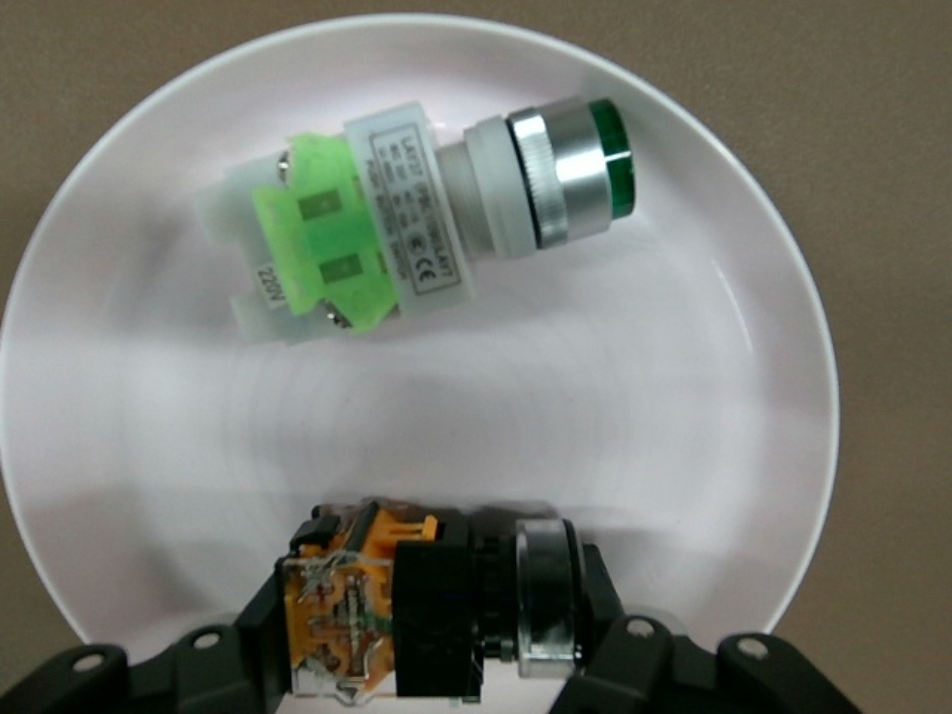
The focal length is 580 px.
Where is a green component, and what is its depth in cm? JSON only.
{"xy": [316, 219], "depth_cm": 10.2}
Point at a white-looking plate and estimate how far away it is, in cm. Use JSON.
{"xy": [632, 383], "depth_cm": 14.0}
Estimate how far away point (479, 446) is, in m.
0.14
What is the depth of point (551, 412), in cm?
14.3
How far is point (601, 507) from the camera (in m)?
0.15
